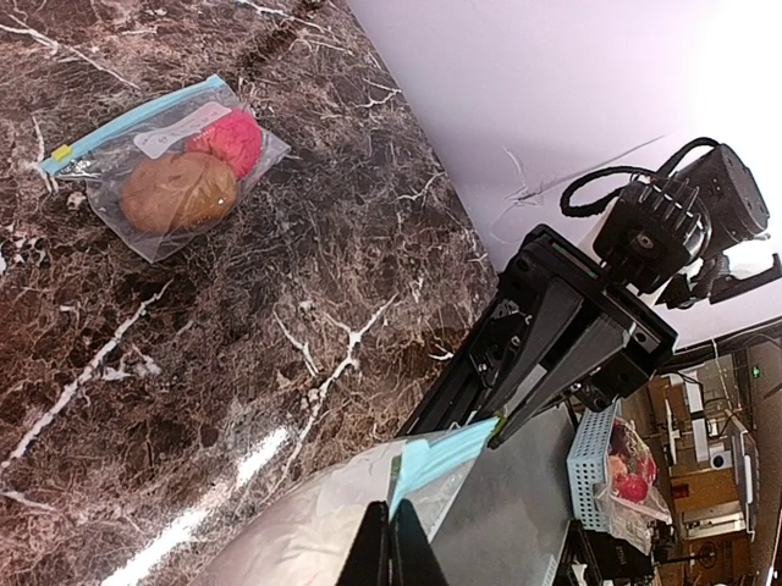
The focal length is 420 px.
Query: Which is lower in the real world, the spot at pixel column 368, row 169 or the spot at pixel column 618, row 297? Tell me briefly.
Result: The spot at pixel column 368, row 169 is lower.
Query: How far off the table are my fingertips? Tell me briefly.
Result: I'd estimate 22.3 cm.
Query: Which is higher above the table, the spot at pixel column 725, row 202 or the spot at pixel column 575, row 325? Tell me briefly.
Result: It's the spot at pixel column 725, row 202.
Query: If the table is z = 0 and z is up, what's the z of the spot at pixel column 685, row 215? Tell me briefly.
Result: Its height is 30.8 cm.
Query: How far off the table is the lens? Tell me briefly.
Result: It's 29.3 cm up.
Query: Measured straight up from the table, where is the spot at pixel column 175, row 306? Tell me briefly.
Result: It's 0.0 cm up.
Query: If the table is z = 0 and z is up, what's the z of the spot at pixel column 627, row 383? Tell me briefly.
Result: It's 25.7 cm up.
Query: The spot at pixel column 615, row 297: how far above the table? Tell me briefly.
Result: It's 26.4 cm up.
